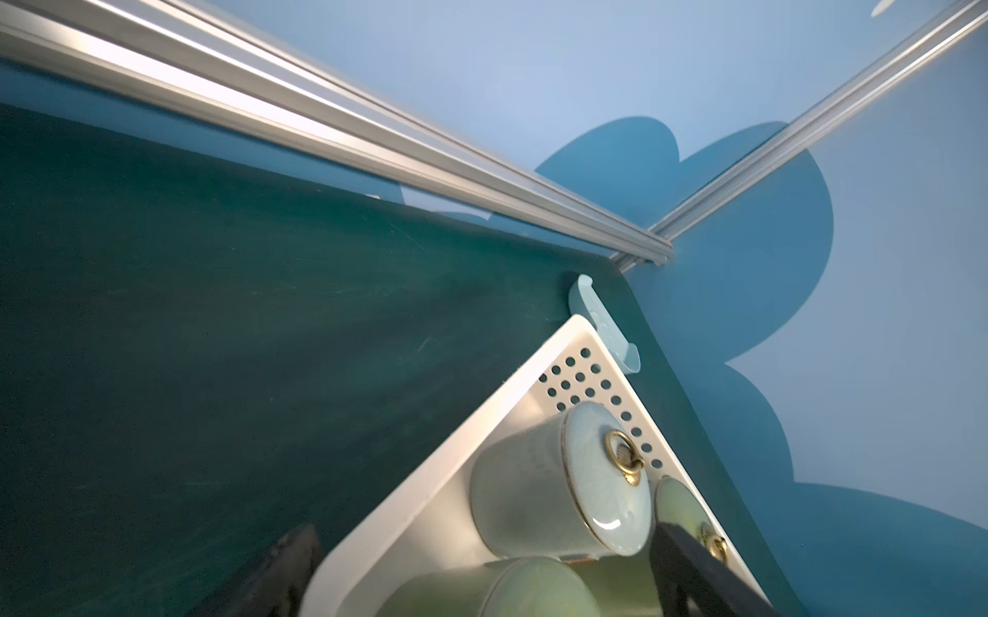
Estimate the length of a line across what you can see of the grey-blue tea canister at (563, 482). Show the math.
Actual size ≈ 10.6 cm
Edge pixels: (470, 492), (645, 474)
Size in pixels = sqrt((645 - 470)^2 + (492 - 474)^2) = 176 px
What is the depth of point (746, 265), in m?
0.599
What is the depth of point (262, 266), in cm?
20.3
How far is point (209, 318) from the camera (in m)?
0.173
